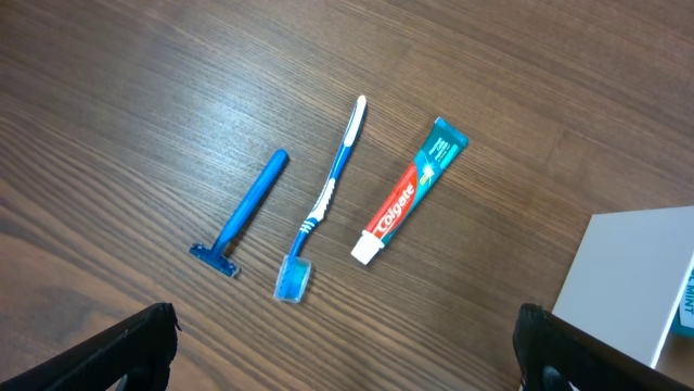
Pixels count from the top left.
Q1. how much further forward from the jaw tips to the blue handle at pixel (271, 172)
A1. 20.3 cm

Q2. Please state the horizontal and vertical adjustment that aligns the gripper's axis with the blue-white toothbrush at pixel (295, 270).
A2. left: 4.2 cm; down: 10.8 cm

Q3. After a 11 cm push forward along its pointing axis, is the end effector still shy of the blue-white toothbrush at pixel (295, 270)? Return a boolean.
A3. true

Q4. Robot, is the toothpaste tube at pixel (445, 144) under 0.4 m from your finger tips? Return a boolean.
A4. true

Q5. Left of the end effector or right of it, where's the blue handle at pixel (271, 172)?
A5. left

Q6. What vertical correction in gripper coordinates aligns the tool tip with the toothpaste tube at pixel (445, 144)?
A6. down: 2.3 cm

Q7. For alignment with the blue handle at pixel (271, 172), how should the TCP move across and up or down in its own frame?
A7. left: 6.3 cm; down: 3.9 cm

